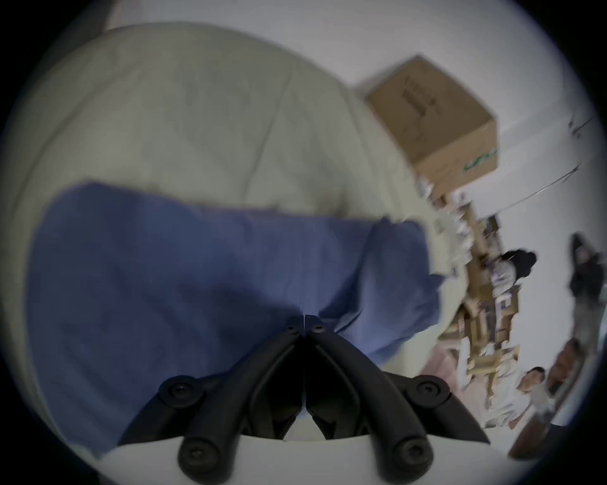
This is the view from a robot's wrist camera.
**Camera distance of pixel [200, 114]? No need to be exact.**
139 millimetres

**Along the viewing direction, how far away is pixel [267, 177]? No need to be exact.**
160 millimetres

**Estimate how far from the lens pixel [154, 329] is. No need to be exact.**
73 millimetres

**Please determine whether pixel [161, 220] is closer to the camera than pixel [205, 197]. Yes or no?**
Yes

